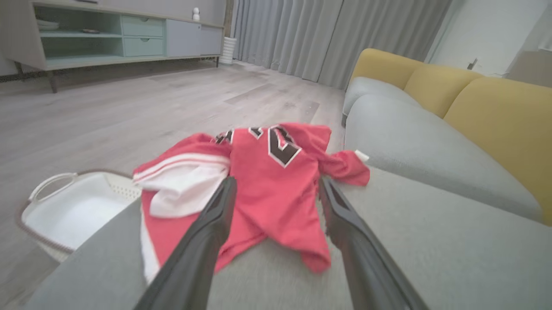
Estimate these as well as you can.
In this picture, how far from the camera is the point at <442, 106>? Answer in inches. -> 59.4 inches, roughly.
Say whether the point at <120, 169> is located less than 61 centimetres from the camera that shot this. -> no
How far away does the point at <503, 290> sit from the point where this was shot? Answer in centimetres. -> I'd estimate 23.9 centimetres.
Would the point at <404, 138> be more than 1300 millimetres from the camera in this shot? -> no
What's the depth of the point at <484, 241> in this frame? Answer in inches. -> 12.2 inches from the camera.
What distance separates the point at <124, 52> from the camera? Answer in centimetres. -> That's 160.7 centimetres.
